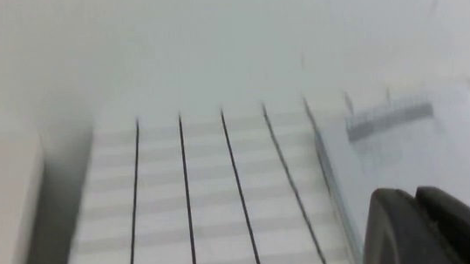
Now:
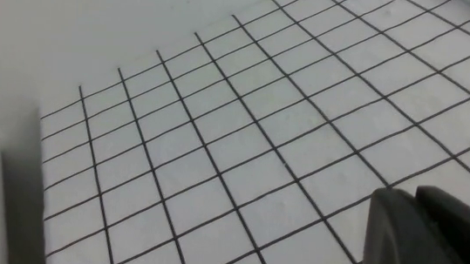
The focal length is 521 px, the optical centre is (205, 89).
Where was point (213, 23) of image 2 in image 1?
[279, 100]
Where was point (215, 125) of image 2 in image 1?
[264, 193]
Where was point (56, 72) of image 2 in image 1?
[121, 100]
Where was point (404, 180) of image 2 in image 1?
out of view
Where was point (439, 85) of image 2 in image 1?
out of view
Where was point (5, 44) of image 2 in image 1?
[87, 59]
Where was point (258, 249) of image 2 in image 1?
out of view
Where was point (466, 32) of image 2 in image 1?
out of view
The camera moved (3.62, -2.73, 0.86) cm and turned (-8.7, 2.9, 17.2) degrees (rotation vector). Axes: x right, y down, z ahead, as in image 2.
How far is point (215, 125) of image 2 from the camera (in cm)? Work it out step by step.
Match in image 1: (264, 193)
Lens distortion: small
Corrected for the turn = (264, 193) rotated by (8.7, -2.9, -17.2) degrees = (253, 96)
Parallax in x = 253 − 215 = 38 px
Pixels from centre = 253 − 205 = 48 px
Depth = (focal length × move right − pixels from centre × move ahead) / parallax = (521 × 3.62 − 48 × 0.86) / 38 = (1886.02 − 41.28) / 38 = 1844.74 / 38 = 48.5 cm
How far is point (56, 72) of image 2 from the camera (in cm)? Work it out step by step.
Match in image 1: (121, 100)
Lens distortion: small
Corrected for the turn = (121, 100) rotated by (8.7, -2.9, -17.2) degrees = (89, 50)
Parallax in x = 89 − 56 = 33 px
Pixels from centre = 89 − 205 = -116 px
Depth = (focal length × move right − pixels from centre × move ahead) / parallax = (521 × 3.62 − (-116) × 0.86) / 33 = (1886.02 − (-99.76)) / 33 = 1985.78 / 33 = 60.2 cm
